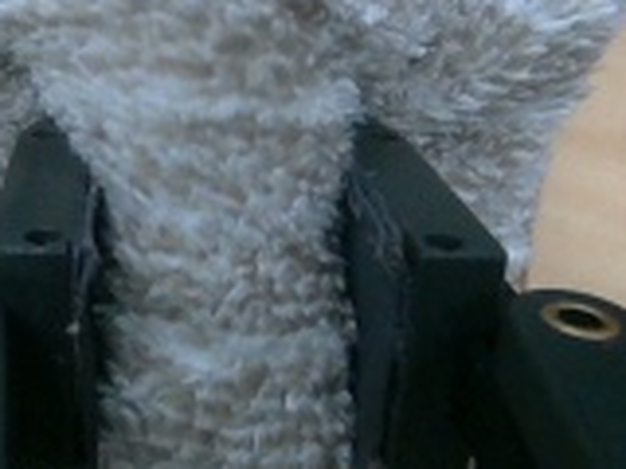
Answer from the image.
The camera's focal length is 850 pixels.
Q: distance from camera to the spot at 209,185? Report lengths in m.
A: 0.09 m, roughly.
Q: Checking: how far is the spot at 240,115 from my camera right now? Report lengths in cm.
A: Approximately 9 cm.
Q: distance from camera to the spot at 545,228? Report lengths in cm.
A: 24 cm.
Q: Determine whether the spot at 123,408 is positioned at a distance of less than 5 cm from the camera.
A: no
